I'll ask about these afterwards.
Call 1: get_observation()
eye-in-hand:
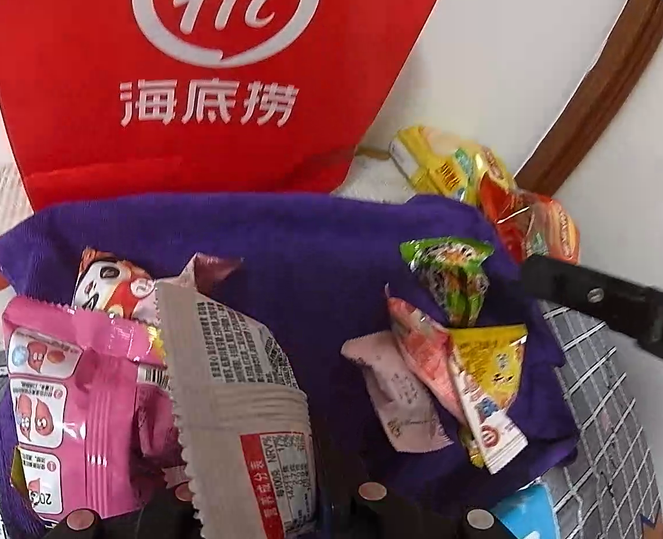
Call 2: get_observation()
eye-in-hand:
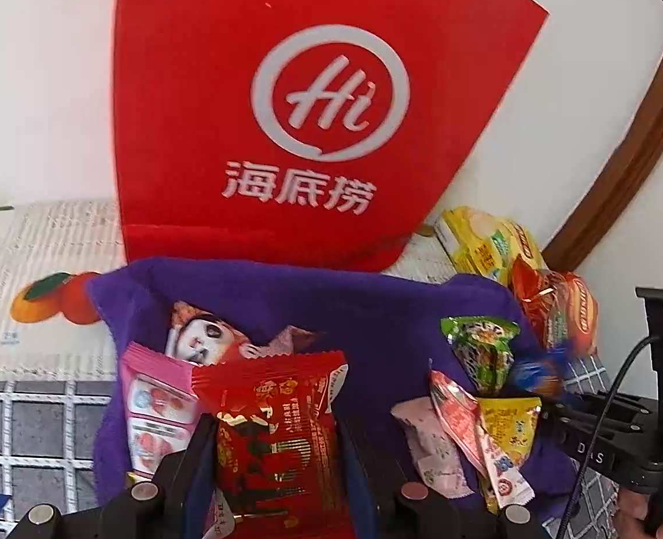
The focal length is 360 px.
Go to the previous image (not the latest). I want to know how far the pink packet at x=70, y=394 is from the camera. 8.1 cm
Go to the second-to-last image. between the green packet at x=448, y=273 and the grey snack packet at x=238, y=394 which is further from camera the green packet
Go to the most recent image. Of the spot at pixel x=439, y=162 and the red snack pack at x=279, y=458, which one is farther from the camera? the spot at pixel x=439, y=162
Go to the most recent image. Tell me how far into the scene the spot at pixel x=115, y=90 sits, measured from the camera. 13.6 cm
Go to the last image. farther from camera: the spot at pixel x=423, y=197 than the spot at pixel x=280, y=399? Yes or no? yes
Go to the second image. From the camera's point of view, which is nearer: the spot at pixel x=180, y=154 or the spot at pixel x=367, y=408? the spot at pixel x=180, y=154
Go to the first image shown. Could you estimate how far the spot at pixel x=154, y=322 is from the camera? 11.6 cm
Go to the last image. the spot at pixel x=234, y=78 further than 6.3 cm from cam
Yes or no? yes
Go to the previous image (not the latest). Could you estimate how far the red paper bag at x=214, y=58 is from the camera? 14.8 cm
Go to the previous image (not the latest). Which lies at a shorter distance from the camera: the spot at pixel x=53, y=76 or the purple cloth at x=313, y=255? the spot at pixel x=53, y=76
